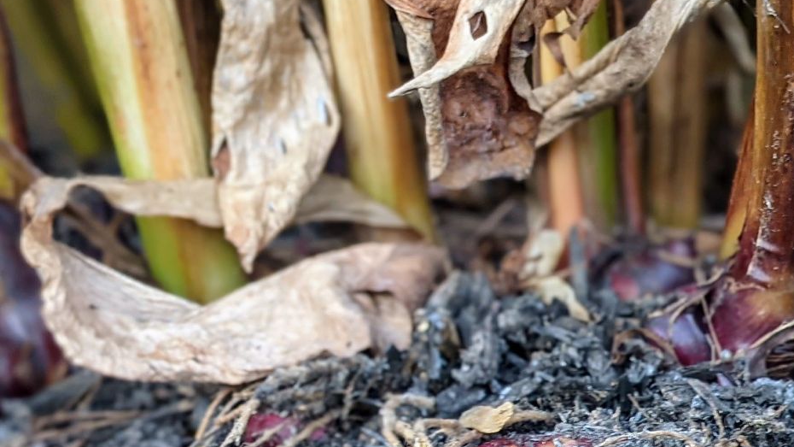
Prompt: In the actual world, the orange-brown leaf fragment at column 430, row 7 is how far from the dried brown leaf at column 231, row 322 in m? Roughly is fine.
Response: 0.13 m.

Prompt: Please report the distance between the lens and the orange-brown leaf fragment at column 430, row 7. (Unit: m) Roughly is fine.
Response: 0.49 m.

